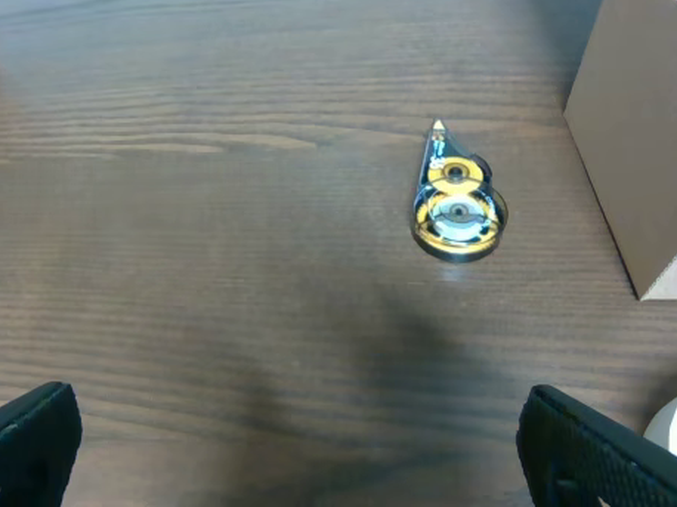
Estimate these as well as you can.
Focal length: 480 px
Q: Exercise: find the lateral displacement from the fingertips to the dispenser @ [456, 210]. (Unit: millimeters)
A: Right 83 mm.
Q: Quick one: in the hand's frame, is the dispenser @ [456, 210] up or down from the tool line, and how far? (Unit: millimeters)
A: Down 22 mm.
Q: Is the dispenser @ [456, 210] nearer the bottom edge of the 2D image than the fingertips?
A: No.
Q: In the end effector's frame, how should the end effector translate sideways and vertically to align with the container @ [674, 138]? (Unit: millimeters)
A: Right 144 mm and up 28 mm.
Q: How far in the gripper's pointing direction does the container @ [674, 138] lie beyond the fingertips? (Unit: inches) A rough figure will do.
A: Approximately 4 in.
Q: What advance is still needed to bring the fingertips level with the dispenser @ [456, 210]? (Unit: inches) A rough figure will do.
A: Approximately 6 in.
